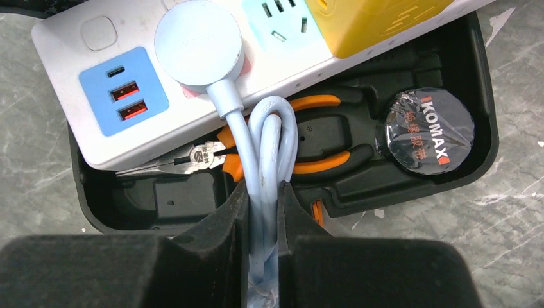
**Range to the light blue socket block at pixel (99, 83) (cm)? Roughly is fine. Answer in JSON.**
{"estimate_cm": 13}

**I'm about to grab the light blue socket block at pixel (99, 83). How wide is it (cm)? Roughly is fine. Answer in JSON.**
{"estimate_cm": 3}

